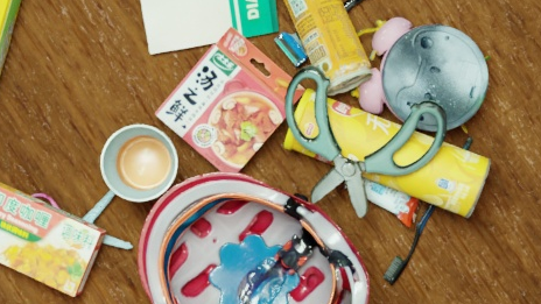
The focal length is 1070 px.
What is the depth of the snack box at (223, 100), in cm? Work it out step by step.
Opposite edges: (269, 56), (191, 147)
Physical size across the view ≈ 13.1 cm
Size in the image = √((269 - 191)² + (147 - 56)²) = 120 px
Distance from the camera = focal length × physical size / size in the image = 1070 × 13.1 / 120 = 116.8 cm
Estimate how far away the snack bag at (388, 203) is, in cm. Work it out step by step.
Opposite edges: (364, 188), (418, 215)
Physical size across the view ≈ 6.6 cm
Size in the image = √((418 - 364)² + (215 - 188)²) = 60 px
Distance from the camera = focal length × physical size / size in the image = 1070 × 6.6 / 60 = 117.7 cm
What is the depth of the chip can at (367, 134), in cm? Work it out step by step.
Opposite edges: (296, 117), (482, 188)
Physical size across the view ≈ 21.7 cm
Size in the image = √((482 - 296)² + (188 - 117)²) = 199 px
Distance from the camera = focal length × physical size / size in the image = 1070 × 21.7 / 199 = 116.7 cm
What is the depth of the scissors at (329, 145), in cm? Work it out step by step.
Opposite edges: (285, 95), (442, 144)
Physical size across the view ≈ 17.1 cm
Size in the image = √((442 - 285)² + (144 - 95)²) = 164 px
Distance from the camera = focal length × physical size / size in the image = 1070 × 17.1 / 164 = 111.6 cm
